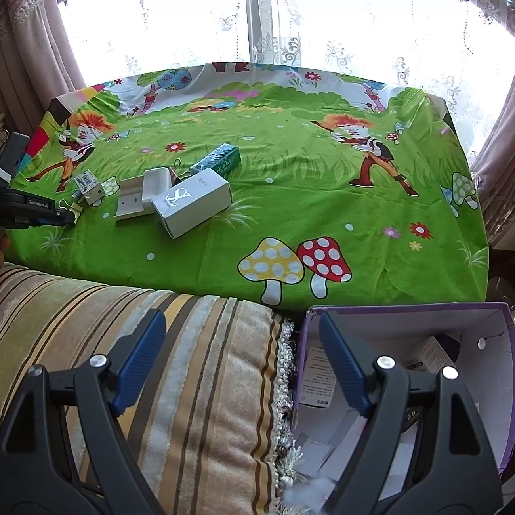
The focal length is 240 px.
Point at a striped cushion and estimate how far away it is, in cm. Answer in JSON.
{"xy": [198, 428], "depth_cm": 10.5}
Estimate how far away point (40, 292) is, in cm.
17.6
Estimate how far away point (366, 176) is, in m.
0.32
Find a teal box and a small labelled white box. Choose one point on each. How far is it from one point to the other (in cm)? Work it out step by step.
Teal box: at (224, 158), depth ≈ 31.2 cm
Small labelled white box: at (200, 195), depth ≈ 25.7 cm
Difference in the image plane ≈ 6.7 cm
Depth difference = 31.2 - 25.7 = 5.5 cm
Distance = √(difference in the image plane² + depth difference²) = √(6.7² + 5.5²) = 8.7 cm
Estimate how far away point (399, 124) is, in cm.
37.6
